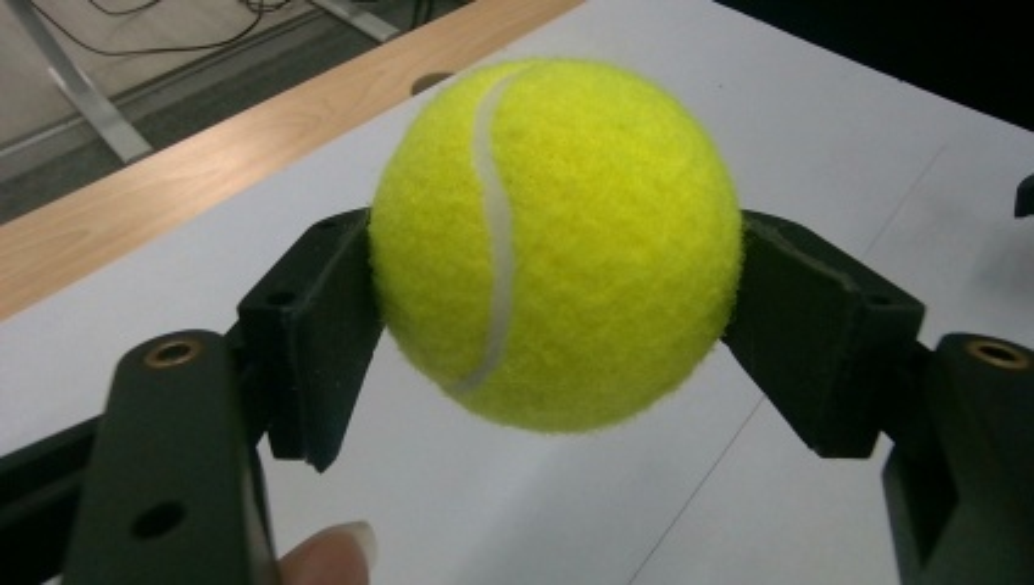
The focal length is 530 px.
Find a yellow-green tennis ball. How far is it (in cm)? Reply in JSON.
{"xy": [554, 215], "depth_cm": 8.0}
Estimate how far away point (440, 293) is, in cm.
8.8
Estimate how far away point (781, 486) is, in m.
0.229
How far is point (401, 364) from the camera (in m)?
0.256
